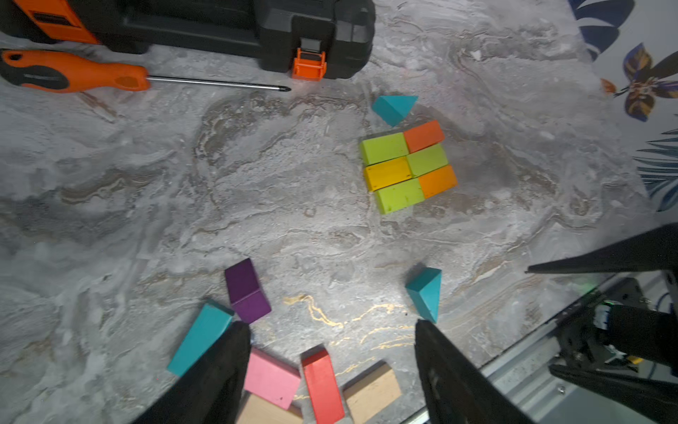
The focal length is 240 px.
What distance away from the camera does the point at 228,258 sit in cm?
25.2

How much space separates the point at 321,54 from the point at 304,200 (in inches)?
6.02

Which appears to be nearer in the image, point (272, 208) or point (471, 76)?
point (272, 208)

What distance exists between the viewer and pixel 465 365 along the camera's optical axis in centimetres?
6.9

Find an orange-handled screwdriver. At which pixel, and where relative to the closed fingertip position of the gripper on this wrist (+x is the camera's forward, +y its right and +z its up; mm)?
[73, 75], offset (124, -242, 159)

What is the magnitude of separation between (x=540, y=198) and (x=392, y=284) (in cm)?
28.8

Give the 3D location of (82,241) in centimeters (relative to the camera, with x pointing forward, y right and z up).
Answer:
(22.2, -23.6, -3.7)

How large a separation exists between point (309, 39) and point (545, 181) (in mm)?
416

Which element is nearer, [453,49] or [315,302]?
[315,302]

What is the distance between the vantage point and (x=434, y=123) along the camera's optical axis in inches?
12.87

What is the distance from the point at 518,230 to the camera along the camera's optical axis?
1.171 ft

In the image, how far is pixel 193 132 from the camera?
261 millimetres

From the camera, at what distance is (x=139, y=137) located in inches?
9.72

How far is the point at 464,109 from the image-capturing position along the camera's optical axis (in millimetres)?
364

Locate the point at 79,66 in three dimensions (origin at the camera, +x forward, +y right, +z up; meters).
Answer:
(0.220, -0.236, 0.116)

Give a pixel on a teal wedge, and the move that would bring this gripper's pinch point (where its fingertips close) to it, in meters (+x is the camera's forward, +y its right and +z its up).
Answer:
[394,108], offset (0.203, 0.076, 0.159)

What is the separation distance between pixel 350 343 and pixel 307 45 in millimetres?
312

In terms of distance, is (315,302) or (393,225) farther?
(393,225)

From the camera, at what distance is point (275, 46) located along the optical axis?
0.808 ft
